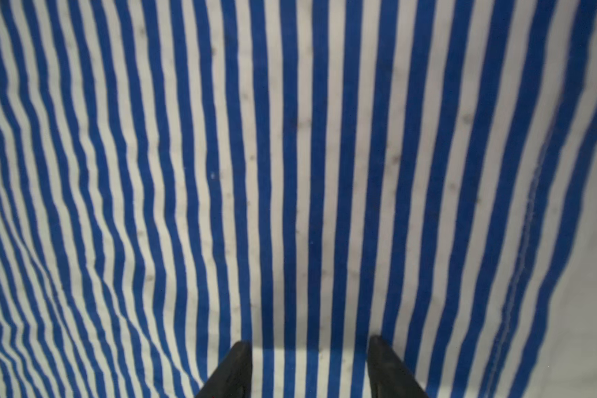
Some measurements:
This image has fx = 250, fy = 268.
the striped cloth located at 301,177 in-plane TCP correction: Left: 1 mm; up: 59 mm
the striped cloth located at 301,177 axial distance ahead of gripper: 20 mm
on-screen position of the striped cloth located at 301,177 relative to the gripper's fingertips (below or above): Above
